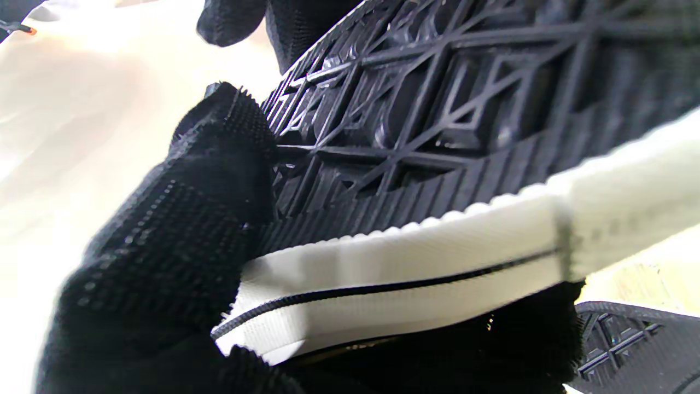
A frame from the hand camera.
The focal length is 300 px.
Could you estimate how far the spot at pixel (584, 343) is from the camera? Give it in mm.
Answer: Maybe 168 mm.
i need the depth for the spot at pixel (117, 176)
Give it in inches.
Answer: The spot at pixel (117, 176) sits about 21.1 in away.
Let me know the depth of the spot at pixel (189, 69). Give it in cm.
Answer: Roughly 62.5 cm from the viewpoint.
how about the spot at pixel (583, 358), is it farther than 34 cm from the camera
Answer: Nope.
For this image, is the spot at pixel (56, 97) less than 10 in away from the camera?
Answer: Nope.
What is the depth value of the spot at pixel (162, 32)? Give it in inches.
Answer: The depth is 25.1 in.
